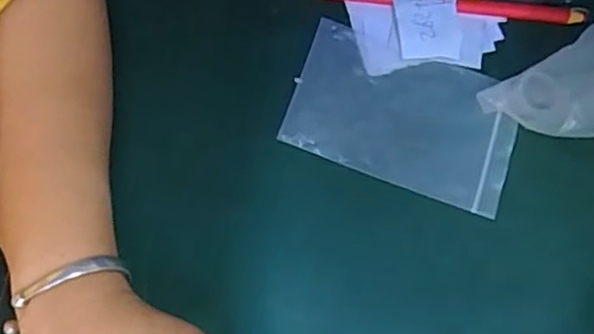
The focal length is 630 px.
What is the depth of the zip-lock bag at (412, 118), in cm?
35.2
